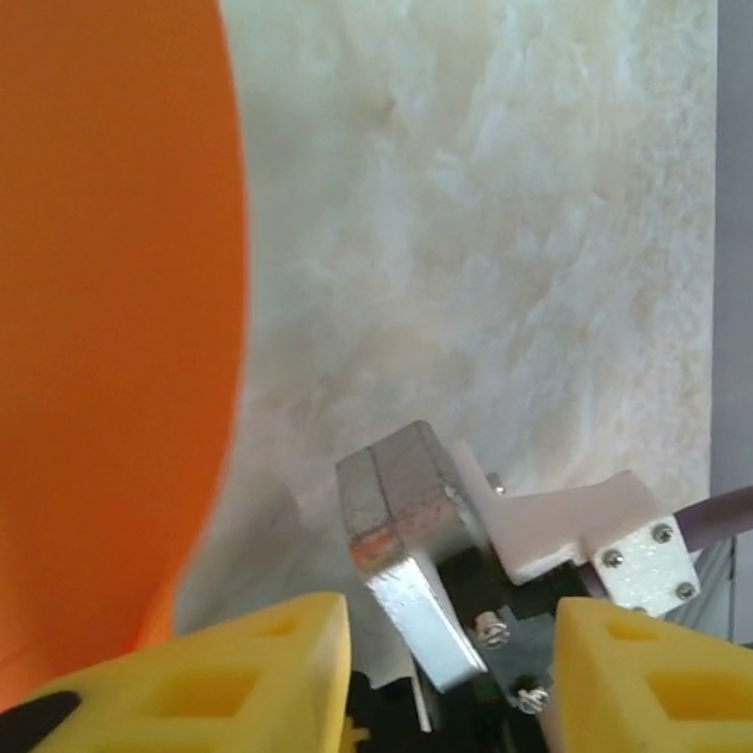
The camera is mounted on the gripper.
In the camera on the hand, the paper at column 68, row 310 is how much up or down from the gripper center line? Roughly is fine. up 1 inch
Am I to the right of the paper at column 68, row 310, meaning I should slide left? yep
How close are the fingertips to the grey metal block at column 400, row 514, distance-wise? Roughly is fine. 1 inch
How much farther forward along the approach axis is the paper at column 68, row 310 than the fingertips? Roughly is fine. 2 inches
